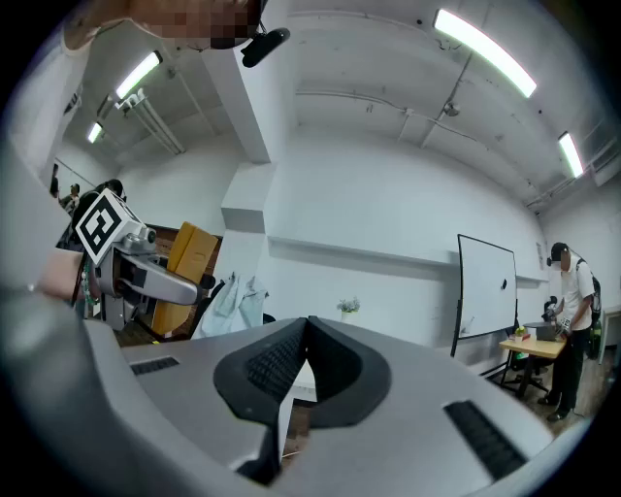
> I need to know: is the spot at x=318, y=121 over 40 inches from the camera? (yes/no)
yes
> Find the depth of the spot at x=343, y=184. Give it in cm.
About 133.6 centimetres.
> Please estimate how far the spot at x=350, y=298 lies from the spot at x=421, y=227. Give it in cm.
Around 94.8 centimetres.
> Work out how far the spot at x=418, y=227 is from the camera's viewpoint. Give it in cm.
I'd estimate 120.0 centimetres.
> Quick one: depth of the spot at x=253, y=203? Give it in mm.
About 1087 millimetres.
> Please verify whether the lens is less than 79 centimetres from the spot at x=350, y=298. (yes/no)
no
